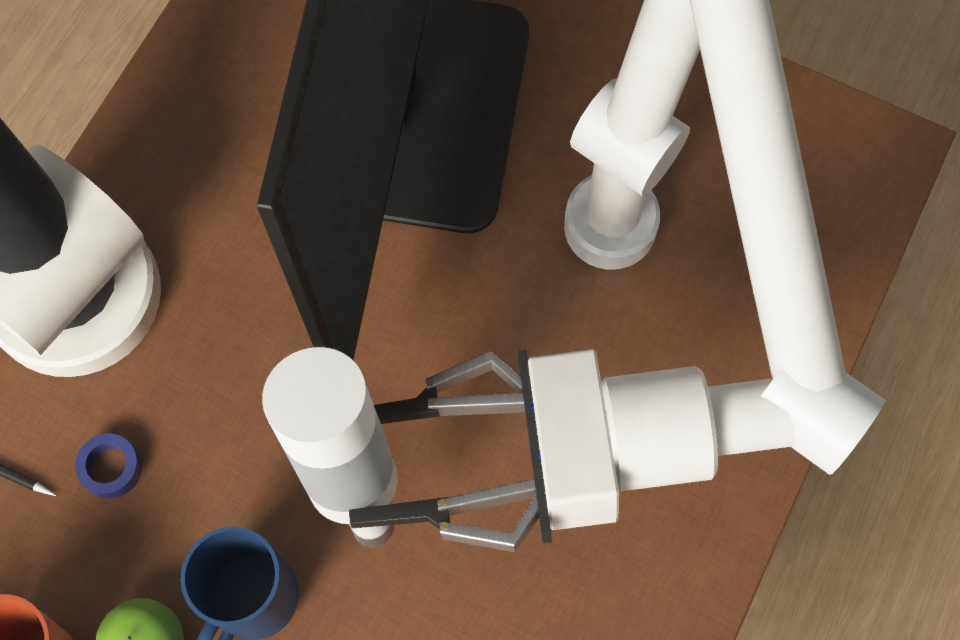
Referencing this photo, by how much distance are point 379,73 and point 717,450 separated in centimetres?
34.0

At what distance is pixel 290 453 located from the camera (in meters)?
0.80

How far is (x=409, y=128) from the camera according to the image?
1.18 meters

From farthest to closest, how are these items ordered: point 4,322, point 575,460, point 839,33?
point 839,33
point 4,322
point 575,460

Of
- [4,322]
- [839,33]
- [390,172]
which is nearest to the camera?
[4,322]

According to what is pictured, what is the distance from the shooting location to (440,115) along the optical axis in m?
1.18

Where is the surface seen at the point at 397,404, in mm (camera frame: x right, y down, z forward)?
(-54, 56, 899)

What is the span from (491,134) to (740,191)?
1.253 ft

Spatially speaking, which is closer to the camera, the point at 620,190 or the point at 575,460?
the point at 575,460

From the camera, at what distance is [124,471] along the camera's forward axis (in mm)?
1073

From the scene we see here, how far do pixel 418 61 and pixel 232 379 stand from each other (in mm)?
323

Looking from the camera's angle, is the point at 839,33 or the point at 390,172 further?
the point at 839,33

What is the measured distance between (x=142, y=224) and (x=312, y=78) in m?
0.49

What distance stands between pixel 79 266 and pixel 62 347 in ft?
0.35

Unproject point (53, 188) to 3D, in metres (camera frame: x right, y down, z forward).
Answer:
(-0.307, -0.095, 0.981)

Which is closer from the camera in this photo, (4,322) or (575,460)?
(575,460)

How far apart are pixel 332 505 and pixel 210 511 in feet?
0.83

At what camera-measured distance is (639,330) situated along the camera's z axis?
1128 millimetres

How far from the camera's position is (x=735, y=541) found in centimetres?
107.2

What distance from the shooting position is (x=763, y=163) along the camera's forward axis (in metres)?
0.82

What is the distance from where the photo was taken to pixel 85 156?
46.49 inches

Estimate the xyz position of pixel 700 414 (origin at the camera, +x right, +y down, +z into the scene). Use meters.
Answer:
(0.137, 0.059, 0.845)

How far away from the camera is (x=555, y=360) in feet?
2.89
